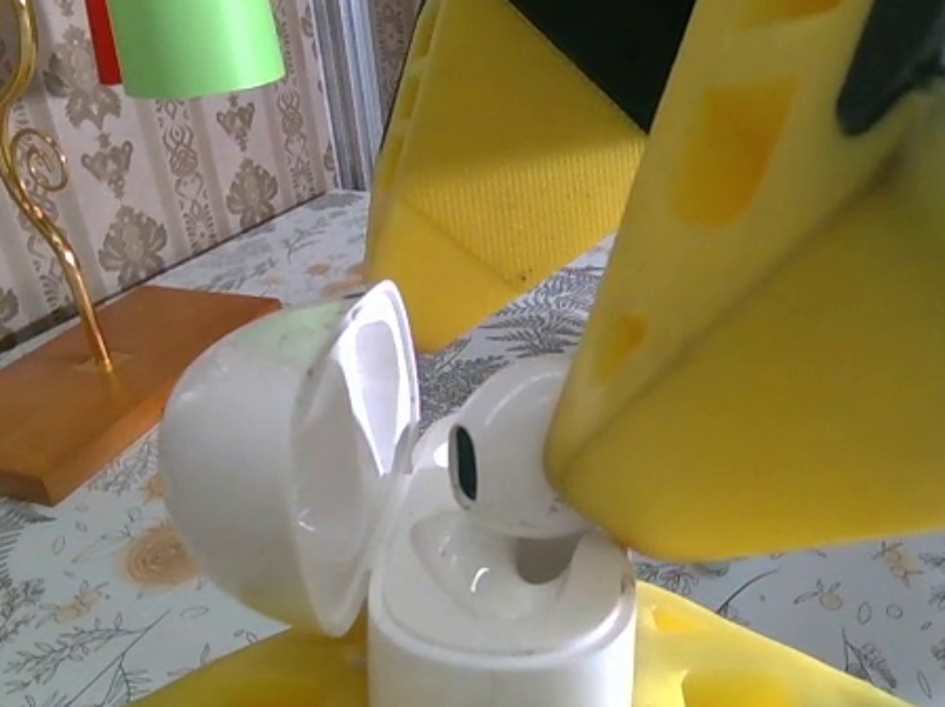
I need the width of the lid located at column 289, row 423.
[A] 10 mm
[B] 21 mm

B

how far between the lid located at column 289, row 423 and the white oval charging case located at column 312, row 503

6 mm

